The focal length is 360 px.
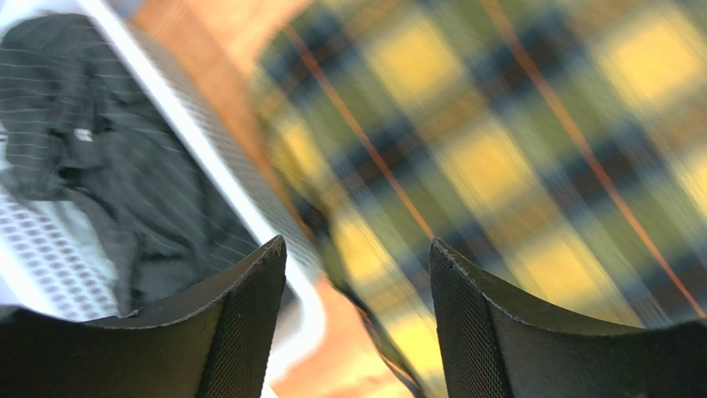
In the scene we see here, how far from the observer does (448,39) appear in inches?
11.45

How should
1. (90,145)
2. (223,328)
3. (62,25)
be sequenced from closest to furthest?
1. (223,328)
2. (62,25)
3. (90,145)

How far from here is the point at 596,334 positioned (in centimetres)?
4.5

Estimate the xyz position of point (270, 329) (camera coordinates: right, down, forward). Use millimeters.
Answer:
(-31, 44, 125)

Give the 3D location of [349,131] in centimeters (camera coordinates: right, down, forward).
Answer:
(-0.8, -6.4, 32.7)

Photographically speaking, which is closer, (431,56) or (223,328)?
(223,328)

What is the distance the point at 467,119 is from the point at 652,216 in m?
0.158

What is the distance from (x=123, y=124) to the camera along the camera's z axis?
30.1 centimetres

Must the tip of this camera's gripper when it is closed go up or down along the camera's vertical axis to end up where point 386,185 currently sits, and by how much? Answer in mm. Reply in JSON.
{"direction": "up", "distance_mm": 34}

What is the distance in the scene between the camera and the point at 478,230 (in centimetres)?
31.0

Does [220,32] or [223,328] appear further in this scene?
[220,32]

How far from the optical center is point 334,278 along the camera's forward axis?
0.356 meters

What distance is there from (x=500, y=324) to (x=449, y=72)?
261mm

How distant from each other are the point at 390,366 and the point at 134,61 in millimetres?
340

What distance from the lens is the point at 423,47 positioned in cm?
29.7

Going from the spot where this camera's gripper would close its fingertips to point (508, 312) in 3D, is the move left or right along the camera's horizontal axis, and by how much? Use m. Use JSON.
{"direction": "right", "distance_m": 0.033}

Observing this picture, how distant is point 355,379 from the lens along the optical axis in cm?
37.0

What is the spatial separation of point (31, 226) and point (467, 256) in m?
0.437

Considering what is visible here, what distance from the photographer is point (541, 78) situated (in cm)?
27.6

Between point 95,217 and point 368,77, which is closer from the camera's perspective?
point 368,77

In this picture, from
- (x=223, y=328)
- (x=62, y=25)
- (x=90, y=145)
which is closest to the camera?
(x=223, y=328)

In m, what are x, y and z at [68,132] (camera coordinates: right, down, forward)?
(-0.271, -0.065, 0.331)

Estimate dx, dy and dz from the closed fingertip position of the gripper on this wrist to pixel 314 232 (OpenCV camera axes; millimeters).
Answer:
(-43, 11, 204)

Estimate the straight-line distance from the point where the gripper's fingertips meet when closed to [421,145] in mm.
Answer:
184

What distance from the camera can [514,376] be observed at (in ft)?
0.224

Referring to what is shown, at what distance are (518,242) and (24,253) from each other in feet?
1.539

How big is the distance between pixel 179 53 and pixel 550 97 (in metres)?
0.350
